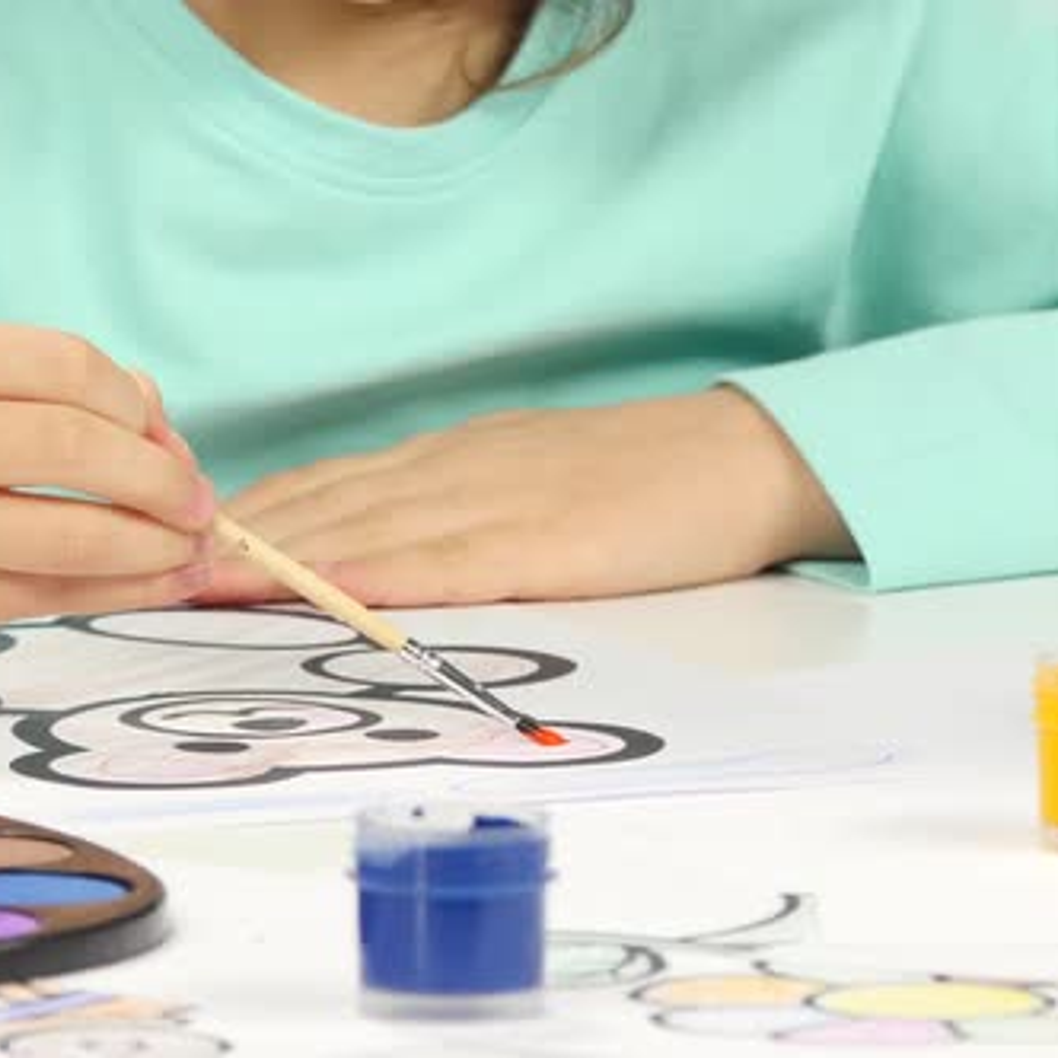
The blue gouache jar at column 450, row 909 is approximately 3.1 centimetres in width.
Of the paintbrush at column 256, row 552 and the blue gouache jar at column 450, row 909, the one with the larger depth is the paintbrush.
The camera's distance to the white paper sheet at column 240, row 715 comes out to 100.6 centimetres.
